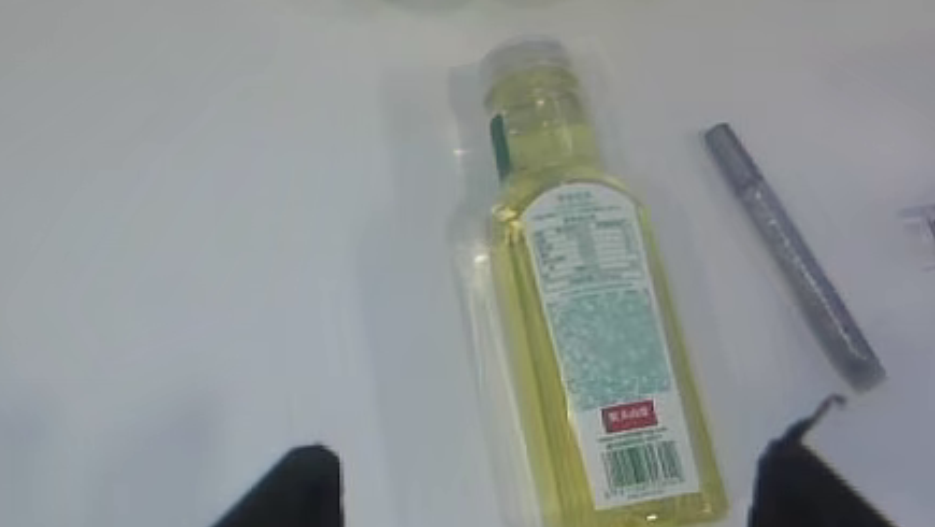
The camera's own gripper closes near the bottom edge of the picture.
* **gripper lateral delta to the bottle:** right by 1.5 cm
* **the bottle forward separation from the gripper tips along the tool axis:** 23.2 cm
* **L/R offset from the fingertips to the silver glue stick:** right by 10.7 cm
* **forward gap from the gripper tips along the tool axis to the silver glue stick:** 31.7 cm
